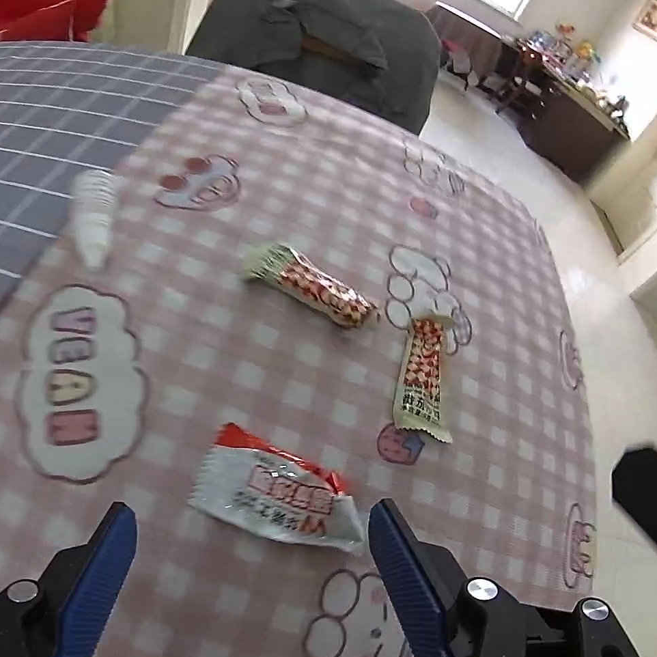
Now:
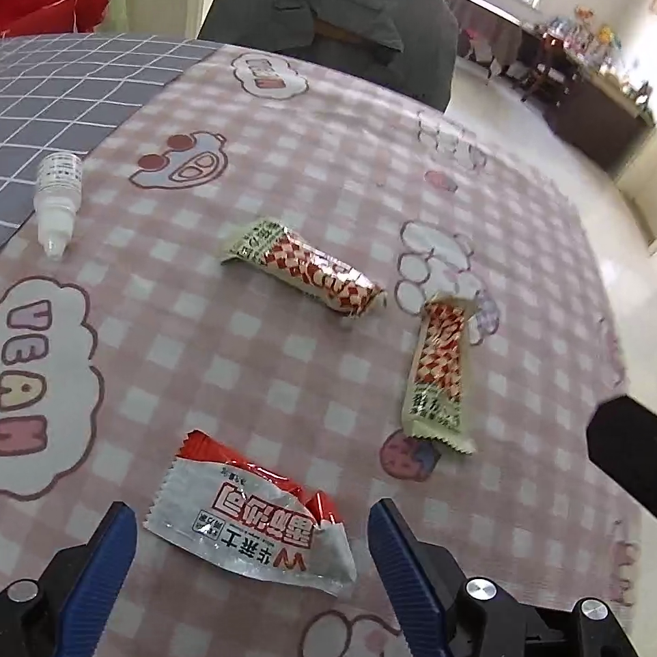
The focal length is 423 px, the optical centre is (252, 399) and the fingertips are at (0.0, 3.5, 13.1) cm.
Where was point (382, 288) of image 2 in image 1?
[375, 306]
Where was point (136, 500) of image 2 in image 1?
[182, 481]
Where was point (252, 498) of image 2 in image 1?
[279, 477]
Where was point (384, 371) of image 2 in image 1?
[378, 374]
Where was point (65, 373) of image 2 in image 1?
[112, 372]
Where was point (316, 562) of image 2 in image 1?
[335, 525]
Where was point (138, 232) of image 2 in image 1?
[166, 249]
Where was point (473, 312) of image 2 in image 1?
[450, 326]
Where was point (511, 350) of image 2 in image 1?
[482, 358]
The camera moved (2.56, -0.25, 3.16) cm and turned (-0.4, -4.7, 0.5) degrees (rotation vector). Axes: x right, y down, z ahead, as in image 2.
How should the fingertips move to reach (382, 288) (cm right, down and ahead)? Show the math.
In image 1: (375, 306)
Lens distortion: small
Corrected for the turn = (375, 306) rotated by (0.4, 4.7, -0.5) degrees = (413, 299)
Disparity in x = 413 - 382 = 31 px
Pixels from centre = 413 - 252 = 161 px
Depth = (focal length * move right - pixels from centre * move ahead) / disparity = (423 * 2.56 - 161 * 3.16) / 31 = (1082.88 - 508.76) / 31 = 574.12 / 31 = 18.5 cm
Right of the camera ≈ 6.0 cm
Down from the camera ≈ -5.1 cm
Offset = (right, down, depth) - fingertips = (6.0, -5.1, 18.5) - (0.0, 3.5, 13.1) = (6.0, -8.6, 5.4) cm
Would closing now pinch that exact spot? no
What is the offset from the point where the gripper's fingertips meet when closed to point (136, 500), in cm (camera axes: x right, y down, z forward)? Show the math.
In image 1: (182, 481)
Lens distortion: small
Corrected for the turn = (182, 481) rotated by (0.4, 4.7, -0.5) degrees = (218, 478)
Disparity in x = 218 - 136 = 82 px
Pixels from centre = 218 - 252 = -34 px
Depth = (focal length * move right - pixels from centre * move ahead) / disparity = (423 * 2.56 - (-34) * 3.16) / 82 = (1082.88 - (-107.44)) / 82 = 1190.32 / 82 = 14.5 cm
Right of the camera ≈ -4.2 cm
Down from the camera ≈ 3.6 cm
Offset = (right, down, depth) - fingertips = (-4.2, 3.6, 14.5) - (0.0, 3.5, 13.1) = (-4.2, 0.1, 1.4) cm
Would closing now pinch that exact spot? maybe
